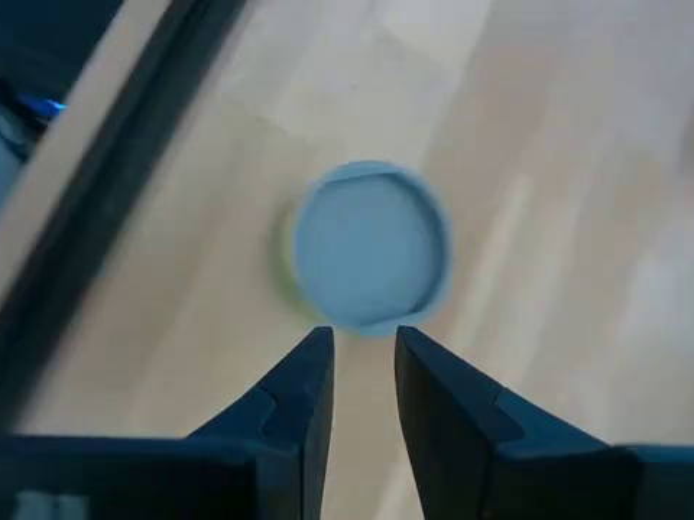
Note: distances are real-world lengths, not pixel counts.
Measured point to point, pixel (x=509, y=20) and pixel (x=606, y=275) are 14 centimetres apart.
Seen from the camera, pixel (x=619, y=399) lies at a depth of 26 centimetres.
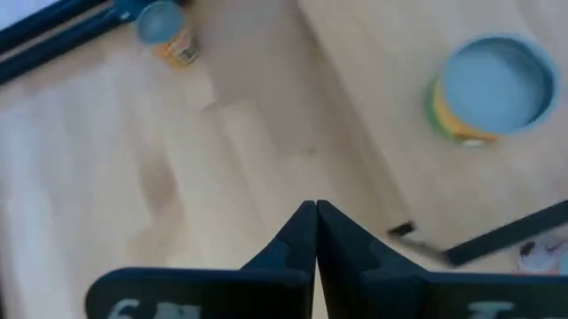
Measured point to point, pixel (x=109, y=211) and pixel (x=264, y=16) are 35 centimetres apart.
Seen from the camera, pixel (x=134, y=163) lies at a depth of 40 centimetres.
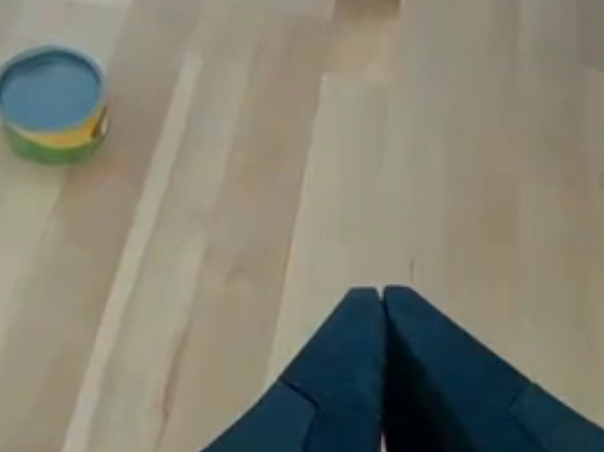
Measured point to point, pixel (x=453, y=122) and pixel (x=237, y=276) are 19 centimetres apart.
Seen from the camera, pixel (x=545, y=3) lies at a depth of 57 centimetres.
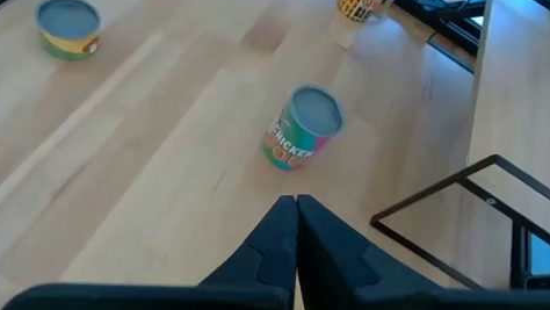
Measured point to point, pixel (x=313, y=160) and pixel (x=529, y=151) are 23 centimetres apart.
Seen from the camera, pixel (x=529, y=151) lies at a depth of 40 centimetres.
